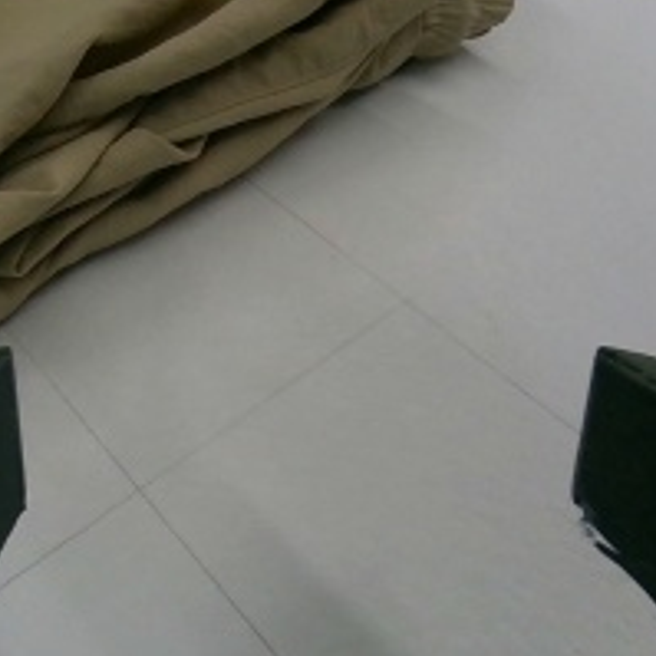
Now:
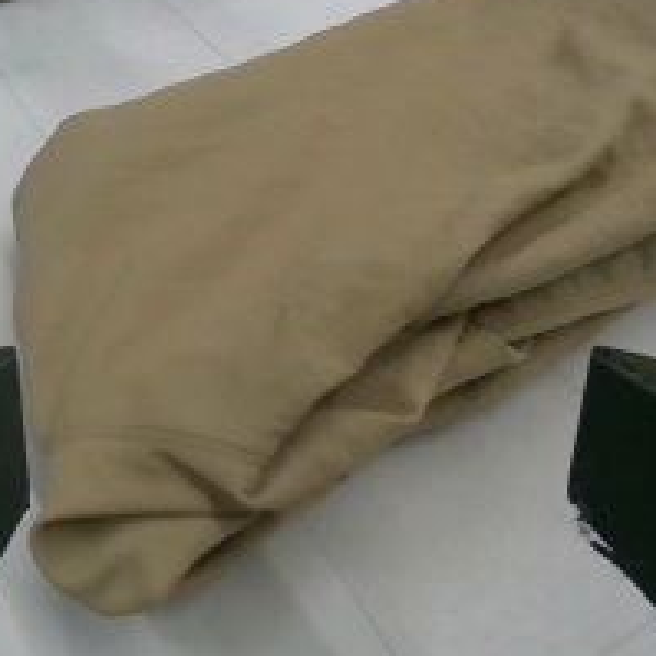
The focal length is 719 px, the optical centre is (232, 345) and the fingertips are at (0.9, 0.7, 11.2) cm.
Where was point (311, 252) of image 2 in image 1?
out of view
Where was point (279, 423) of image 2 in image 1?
out of view
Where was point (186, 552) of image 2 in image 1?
out of view
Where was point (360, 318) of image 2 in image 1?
out of view
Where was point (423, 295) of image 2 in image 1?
[45, 79]
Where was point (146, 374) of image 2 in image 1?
out of view
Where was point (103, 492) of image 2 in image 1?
out of view
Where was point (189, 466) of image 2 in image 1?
out of view
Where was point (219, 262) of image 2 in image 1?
out of view
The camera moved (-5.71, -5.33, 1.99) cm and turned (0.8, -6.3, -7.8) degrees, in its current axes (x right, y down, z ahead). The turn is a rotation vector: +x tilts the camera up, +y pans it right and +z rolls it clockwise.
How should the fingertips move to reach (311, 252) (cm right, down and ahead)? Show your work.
Match in image 1: out of view, so can't triangulate
Depth ≈ 17.3 cm
Right of the camera = (x - centre x) * depth / focal length = (311 - 232) * 17.3 / 719 = 1.9 cm
Down from the camera = (y - centre y) * depth / focal length = (252 - 345) * 17.3 / 719 = -2.2 cm
From the fingertips = (right, down, depth) - fingertips = (1.9, -2.2, 17.3) - (0.9, 0.7, 11.2) = (1.0, -2.9, 6.1) cm
Between the fingers? no
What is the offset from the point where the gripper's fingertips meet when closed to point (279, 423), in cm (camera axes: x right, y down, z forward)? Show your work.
Match in image 1: out of view, so can't triangulate
Depth ≈ 14.6 cm
Right of the camera = (x - centre x) * depth / focal length = (279 - 232) * 14.6 / 719 = 1.0 cm
Down from the camera = (y - centre y) * depth / focal length = (423 - 345) * 14.6 / 719 = 1.6 cm
From the fingertips = (right, down, depth) - fingertips = (1.0, 1.6, 14.6) - (0.9, 0.7, 11.2) = (0.1, 0.9, 3.4) cm
Between the fingers? no
